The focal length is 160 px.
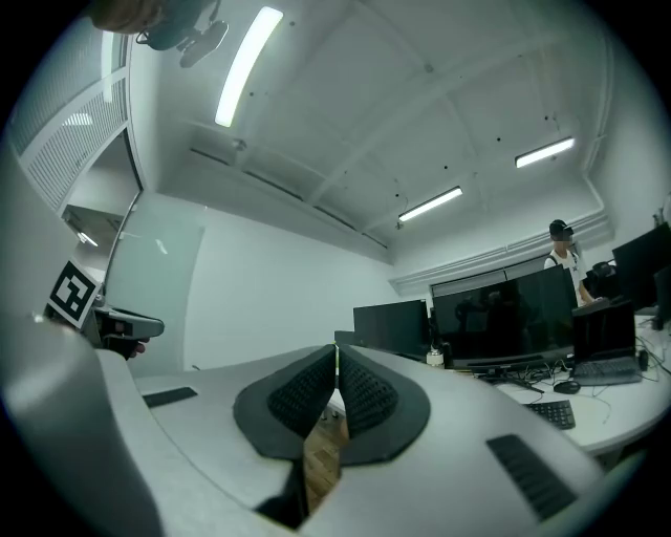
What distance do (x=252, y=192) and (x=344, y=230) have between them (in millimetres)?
2131

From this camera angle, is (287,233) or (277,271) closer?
(277,271)

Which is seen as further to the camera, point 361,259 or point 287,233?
point 361,259

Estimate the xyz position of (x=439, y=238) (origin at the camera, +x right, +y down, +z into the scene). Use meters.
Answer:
(2.485, -0.706, 3.442)

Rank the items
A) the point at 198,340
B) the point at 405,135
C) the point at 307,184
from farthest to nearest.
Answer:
the point at 307,184 > the point at 405,135 > the point at 198,340

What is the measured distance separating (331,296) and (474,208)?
3.685 metres

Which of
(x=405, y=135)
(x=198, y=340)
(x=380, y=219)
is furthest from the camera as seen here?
(x=380, y=219)

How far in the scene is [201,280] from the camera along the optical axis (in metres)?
1.506

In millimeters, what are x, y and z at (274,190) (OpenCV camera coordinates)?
(-1170, -1421, 2633)

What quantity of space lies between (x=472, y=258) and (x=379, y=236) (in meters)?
2.475

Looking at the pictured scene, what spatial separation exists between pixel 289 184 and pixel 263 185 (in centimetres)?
52.6

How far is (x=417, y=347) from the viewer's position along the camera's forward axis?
76.3 cm

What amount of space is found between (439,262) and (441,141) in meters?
2.555

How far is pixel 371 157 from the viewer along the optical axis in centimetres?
227.9

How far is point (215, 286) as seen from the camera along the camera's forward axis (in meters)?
1.596

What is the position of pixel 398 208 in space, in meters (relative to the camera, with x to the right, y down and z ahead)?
(1.311, -1.274, 3.157)

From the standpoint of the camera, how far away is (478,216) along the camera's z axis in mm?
2731

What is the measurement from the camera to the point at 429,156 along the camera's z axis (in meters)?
2.113

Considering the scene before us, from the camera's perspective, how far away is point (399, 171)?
248.2cm

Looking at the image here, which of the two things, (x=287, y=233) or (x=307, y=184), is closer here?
(x=287, y=233)

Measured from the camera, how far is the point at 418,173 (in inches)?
97.35

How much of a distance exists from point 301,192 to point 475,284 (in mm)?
4323

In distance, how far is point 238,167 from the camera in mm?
2204
